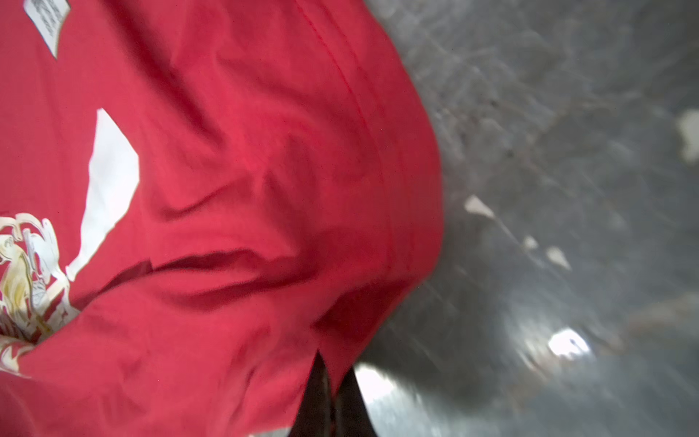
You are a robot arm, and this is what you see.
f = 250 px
Work out how far pixel <555, 161> is from the camera's viewpoint. Roughly is fine.

7 centimetres

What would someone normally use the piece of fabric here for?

Wearing as clothing

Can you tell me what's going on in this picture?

A red garment with a white and gold print lies crumpled on a shiny, dark grey stone-like surface, with a dark gripper tip at the bottom edge.

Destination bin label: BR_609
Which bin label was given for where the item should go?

The destination bin label is BR_609.

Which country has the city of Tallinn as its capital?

Estonia

At what distance from the camera does the t-shirt at pixel <226, 189> appear? Roughly is fine.

10 centimetres

How far away does pixel <139, 191> sit from the point where this was shot? Roughly is fine.

12 centimetres

